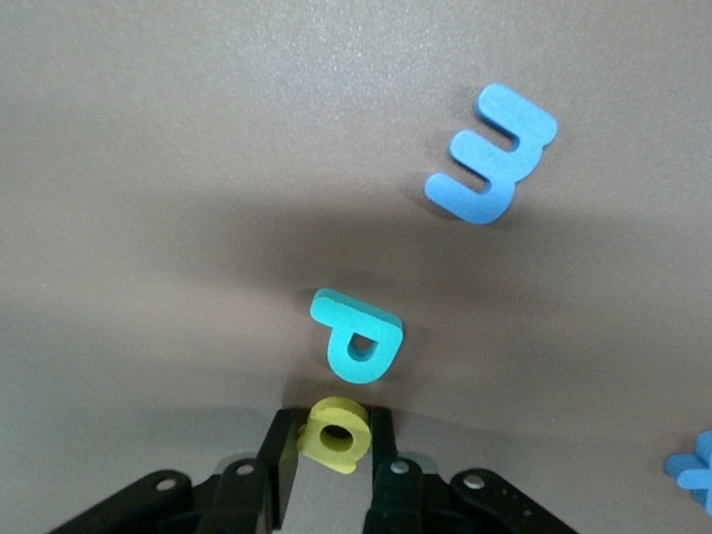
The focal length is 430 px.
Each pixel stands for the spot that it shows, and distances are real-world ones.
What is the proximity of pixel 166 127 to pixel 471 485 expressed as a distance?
132 mm

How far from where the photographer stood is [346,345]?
13.9 cm

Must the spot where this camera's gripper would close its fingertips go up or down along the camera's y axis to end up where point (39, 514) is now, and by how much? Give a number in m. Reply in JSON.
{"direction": "down", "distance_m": 0.037}

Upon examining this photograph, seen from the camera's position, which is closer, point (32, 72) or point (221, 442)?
point (32, 72)

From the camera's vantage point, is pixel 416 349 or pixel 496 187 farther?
pixel 416 349

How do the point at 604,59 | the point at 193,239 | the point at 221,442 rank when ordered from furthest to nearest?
the point at 221,442, the point at 193,239, the point at 604,59

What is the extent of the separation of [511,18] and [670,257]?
3.38 inches

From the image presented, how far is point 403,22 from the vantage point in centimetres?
11.8

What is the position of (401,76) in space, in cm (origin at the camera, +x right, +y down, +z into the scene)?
(1.2, -5.5, 12.2)

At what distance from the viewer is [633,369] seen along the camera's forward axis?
0.468ft

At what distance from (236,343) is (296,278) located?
0.03 metres

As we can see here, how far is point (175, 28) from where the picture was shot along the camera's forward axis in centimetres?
12.2

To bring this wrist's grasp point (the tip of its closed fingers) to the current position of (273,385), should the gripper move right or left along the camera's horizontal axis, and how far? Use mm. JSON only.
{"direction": "left", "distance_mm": 20}

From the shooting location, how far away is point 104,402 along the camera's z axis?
0.521ft

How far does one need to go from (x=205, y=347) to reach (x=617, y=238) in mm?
139

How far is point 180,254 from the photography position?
0.462 feet

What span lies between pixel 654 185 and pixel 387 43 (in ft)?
0.29

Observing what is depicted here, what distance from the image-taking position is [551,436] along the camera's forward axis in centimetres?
15.2

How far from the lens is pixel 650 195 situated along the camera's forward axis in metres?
0.13

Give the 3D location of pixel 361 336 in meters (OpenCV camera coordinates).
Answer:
(0.001, 0.022, 0.144)

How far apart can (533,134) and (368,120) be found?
46mm

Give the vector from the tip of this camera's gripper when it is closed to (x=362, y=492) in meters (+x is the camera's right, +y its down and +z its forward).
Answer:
(0.011, 0.022, -0.001)

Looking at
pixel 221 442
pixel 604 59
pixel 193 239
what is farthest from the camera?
pixel 221 442

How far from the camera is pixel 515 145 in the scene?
0.398 feet

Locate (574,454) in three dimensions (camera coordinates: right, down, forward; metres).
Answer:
(0.077, 0.065, 0.153)

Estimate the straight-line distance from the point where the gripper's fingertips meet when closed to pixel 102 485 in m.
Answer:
0.10

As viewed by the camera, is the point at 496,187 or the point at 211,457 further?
the point at 211,457
